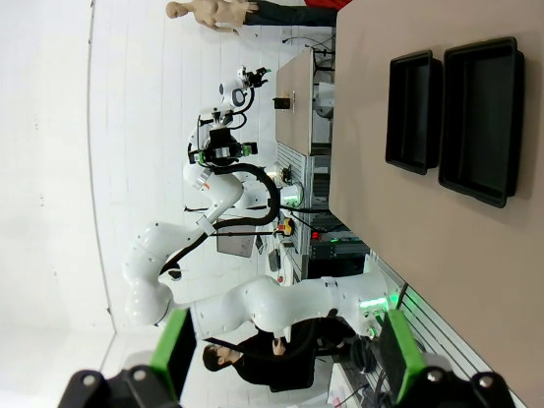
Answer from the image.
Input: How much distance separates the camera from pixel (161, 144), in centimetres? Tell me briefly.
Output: The estimated depth of pixel (161, 144) from the camera is 336.7 centimetres.
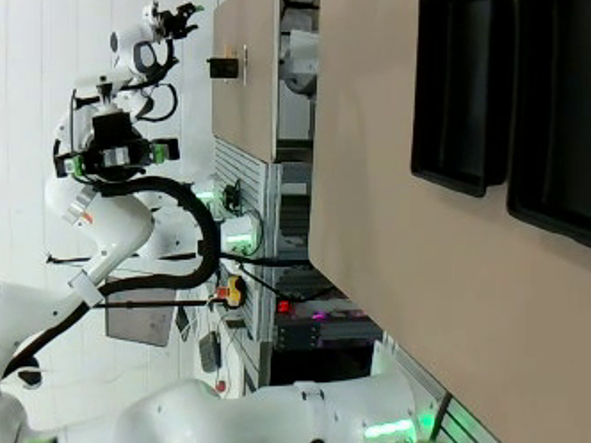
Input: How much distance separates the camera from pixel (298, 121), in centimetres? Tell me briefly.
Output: The estimated depth of pixel (298, 121) from the camera is 267.9 centimetres.
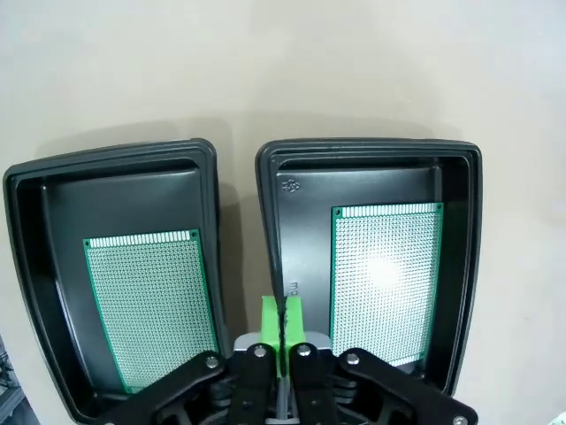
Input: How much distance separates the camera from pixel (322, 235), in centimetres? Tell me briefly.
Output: The estimated depth of pixel (322, 235) from the camera is 17.4 centimetres.
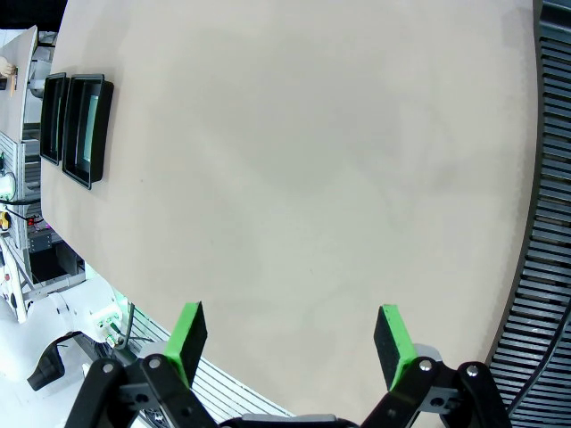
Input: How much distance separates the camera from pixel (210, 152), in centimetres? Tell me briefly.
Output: The estimated depth of pixel (210, 152) from the camera is 35.4 centimetres.
